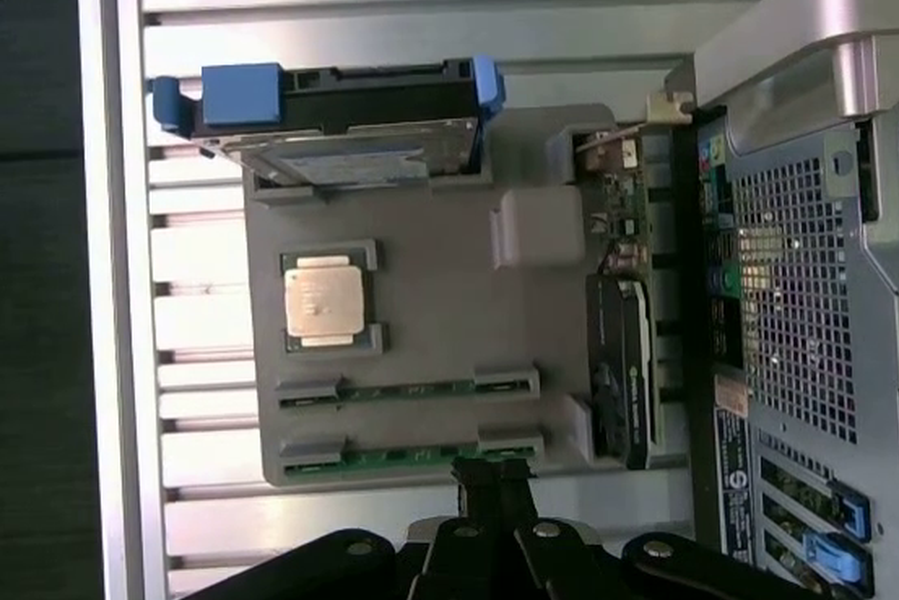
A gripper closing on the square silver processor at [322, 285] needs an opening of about 1.7 in.
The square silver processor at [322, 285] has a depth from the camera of 13.9 in.
